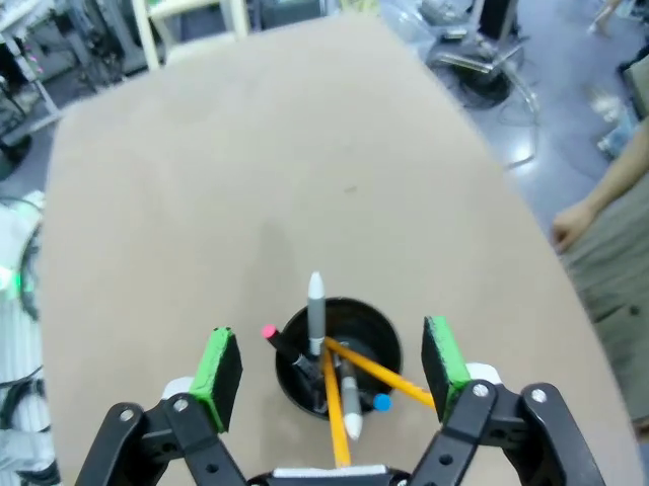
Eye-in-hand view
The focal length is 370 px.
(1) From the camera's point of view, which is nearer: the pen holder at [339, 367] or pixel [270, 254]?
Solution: That would be the pen holder at [339, 367].
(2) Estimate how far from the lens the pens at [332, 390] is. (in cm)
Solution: 21.2 cm.
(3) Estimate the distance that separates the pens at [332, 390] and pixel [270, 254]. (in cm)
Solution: Best guess: 18.5 cm.
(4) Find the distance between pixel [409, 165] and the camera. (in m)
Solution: I'd say 0.408 m.
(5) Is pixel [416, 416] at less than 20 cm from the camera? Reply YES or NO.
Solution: NO.
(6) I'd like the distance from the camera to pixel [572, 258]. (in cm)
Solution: The camera is 49.8 cm from pixel [572, 258].
